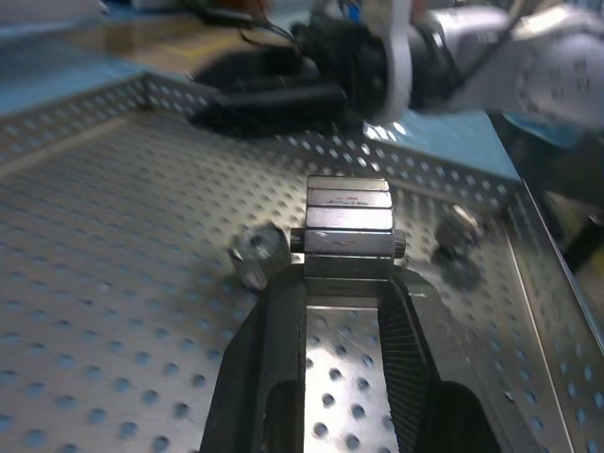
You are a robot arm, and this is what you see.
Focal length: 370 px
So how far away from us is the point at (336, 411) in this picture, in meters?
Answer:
0.164
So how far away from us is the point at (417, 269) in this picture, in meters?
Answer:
0.253
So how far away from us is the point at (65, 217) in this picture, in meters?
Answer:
0.236
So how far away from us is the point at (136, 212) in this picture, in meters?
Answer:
0.253
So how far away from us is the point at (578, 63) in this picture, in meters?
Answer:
0.203
